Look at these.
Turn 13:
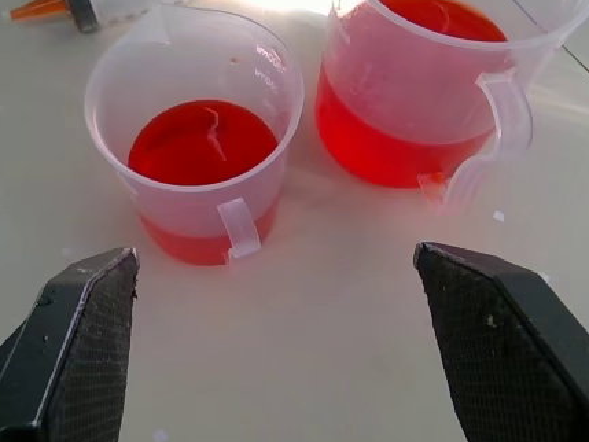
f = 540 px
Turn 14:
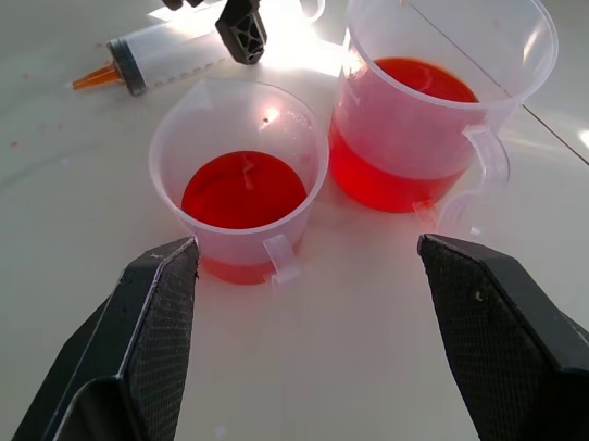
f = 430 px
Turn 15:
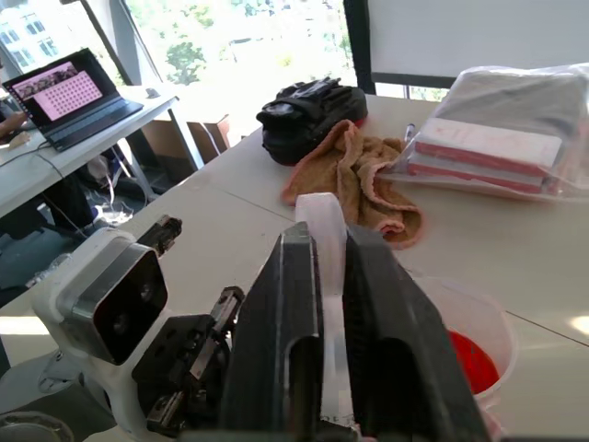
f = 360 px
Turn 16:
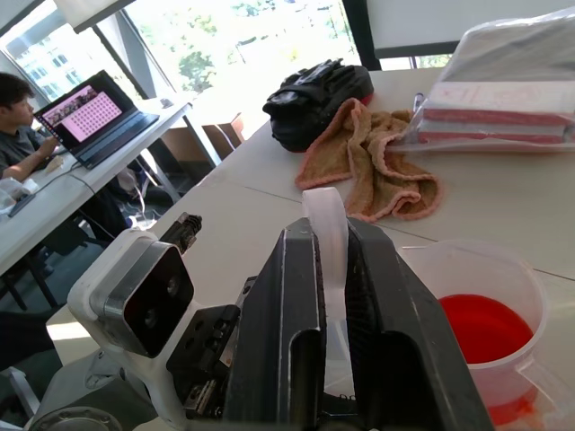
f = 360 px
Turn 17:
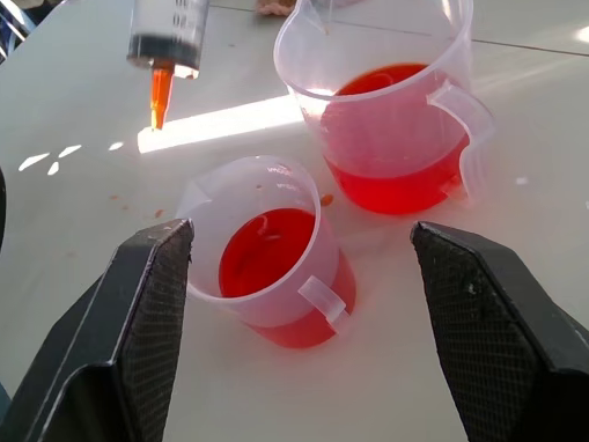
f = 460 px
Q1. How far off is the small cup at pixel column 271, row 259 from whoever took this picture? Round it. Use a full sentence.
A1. The camera is separated from the small cup at pixel column 271, row 259 by 25 centimetres.

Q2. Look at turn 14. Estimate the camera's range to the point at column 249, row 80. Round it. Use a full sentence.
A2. The scene depth at the point at column 249, row 80 is 30 centimetres.

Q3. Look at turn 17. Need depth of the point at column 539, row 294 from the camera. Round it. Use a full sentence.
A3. In camera coordinates, the point at column 539, row 294 has a depth of 7 centimetres.

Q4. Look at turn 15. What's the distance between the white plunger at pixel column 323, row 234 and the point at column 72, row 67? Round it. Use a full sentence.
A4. The distance of the white plunger at pixel column 323, row 234 from the point at column 72, row 67 is about 163 centimetres.

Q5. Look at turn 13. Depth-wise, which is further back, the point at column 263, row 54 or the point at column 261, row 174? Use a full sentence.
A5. Checking the point at column 263, row 54 against the point at column 261, row 174, the farther from the camera turns out to be the point at column 263, row 54.

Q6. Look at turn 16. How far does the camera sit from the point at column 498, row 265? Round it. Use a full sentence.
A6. The estimated depth of the point at column 498, row 265 from the camera is 23 centimetres.

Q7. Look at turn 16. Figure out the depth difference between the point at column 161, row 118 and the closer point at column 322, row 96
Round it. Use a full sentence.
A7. Depth-wise, the point at column 161, row 118 exceeds the point at column 322, row 96 by 78 centimetres.

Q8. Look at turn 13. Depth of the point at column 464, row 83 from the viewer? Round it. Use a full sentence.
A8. Along the camera's viewing axis, the point at column 464, row 83 is 20 centimetres out.

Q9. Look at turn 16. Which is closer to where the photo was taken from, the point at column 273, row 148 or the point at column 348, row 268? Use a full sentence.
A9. Out of the point at column 273, row 148 and the point at column 348, row 268, closest to the camera is the point at column 348, row 268.

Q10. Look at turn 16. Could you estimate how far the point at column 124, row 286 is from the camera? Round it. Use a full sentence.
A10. Measured from the camera, the point at column 124, row 286 is 14 centimetres away.

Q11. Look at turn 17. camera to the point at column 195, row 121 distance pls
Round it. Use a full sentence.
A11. The depth of the point at column 195, row 121 is 38 centimetres.

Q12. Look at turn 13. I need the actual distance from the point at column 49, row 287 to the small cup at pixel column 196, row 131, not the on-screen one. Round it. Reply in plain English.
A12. Straight-line distance, the point at column 49, row 287 to the small cup at pixel column 196, row 131: 17 centimetres.

